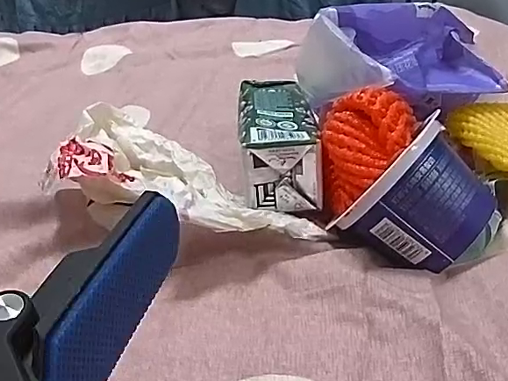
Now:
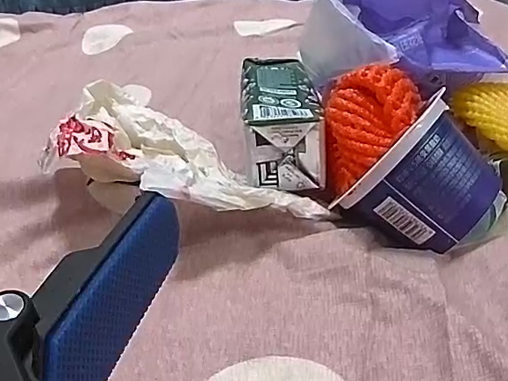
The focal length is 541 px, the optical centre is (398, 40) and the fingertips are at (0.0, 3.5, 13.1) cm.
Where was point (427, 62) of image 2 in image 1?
[422, 84]
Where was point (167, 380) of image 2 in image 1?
out of view
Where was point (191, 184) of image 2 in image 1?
[190, 206]
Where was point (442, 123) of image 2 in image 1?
[437, 144]
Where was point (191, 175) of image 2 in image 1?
[190, 196]
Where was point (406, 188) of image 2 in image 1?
[402, 209]
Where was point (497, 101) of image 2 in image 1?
[491, 121]
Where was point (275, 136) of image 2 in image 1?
[273, 158]
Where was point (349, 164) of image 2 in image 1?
[345, 186]
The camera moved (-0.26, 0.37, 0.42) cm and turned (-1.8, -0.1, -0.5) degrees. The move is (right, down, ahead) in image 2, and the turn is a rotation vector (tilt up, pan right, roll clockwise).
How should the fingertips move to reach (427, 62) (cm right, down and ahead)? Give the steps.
Match in image 1: (422, 84)
Lens distortion: small
Without the rotation = (422, 84) rotated by (1.8, 0.1, 0.5) degrees = (423, 67)
Shift in y = 67 - 62 = 5 px, too small to triangulate
Depth by eye: about 35.3 cm
Right of the camera = (x - centre x) * depth / focal length = (427 - 398) * 35.3 / 541 = 1.9 cm
Down from the camera = (y - centre y) * depth / focal length = (62 - 40) * 35.3 / 541 = 1.4 cm
Offset = (right, down, depth) - fingertips = (1.9, 1.4, 35.3) - (0.0, 3.5, 13.1) = (1.9, -2.1, 22.2) cm
Would closing now pinch that exact spot? no
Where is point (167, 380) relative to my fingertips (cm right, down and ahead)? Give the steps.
Match in image 1: out of view, so can't triangulate
Depth by eye: about 17.2 cm
Right of the camera: about -9.4 cm
Down from the camera: about 13.8 cm
Offset = (right, down, depth) - fingertips = (-9.4, 13.8, 17.2) - (0.0, 3.5, 13.1) = (-9.4, 10.3, 4.1) cm
Would closing now pinch that exact spot? no
